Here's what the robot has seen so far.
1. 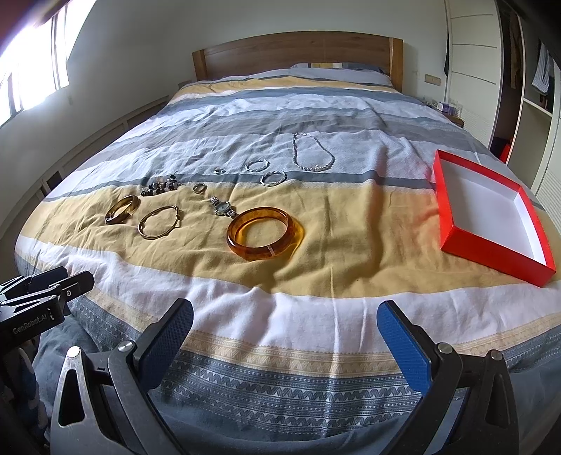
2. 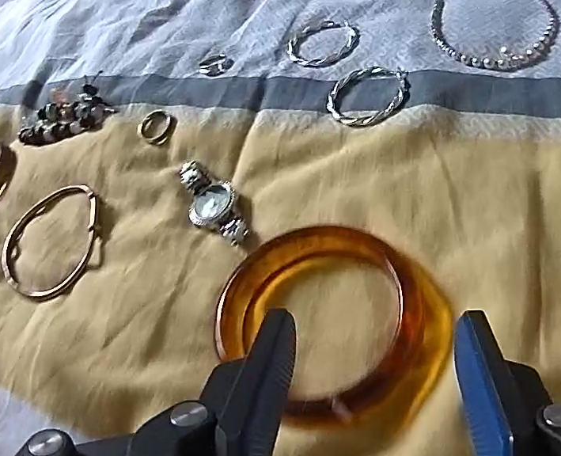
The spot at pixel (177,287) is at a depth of 20 centimetres.
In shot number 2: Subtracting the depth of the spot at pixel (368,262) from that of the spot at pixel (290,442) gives -3 centimetres.
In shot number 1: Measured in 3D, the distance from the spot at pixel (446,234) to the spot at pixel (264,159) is 31 centimetres.
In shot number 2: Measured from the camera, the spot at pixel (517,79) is 20 centimetres away.
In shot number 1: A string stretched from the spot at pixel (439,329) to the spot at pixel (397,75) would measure 198 centimetres.
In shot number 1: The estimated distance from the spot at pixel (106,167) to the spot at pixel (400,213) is 79 centimetres.
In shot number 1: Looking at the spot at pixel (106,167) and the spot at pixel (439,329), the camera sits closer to the spot at pixel (439,329).
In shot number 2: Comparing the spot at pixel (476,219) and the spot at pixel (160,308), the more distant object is the spot at pixel (160,308).
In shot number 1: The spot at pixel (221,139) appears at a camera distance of 46 centimetres.
